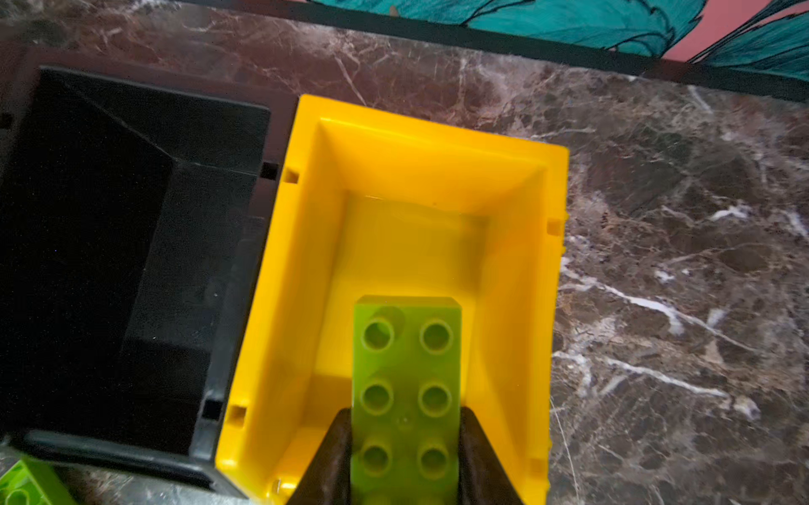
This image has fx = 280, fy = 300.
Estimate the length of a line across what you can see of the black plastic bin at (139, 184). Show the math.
Actual span ~ 17.7 cm
Edge pixels: (98, 466), (153, 72)
Apparent span = sqrt((153 - 98)**2 + (466 - 72)**2) = 398 px
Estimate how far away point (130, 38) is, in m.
0.210
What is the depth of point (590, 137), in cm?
20.9
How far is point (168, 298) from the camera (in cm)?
18.2
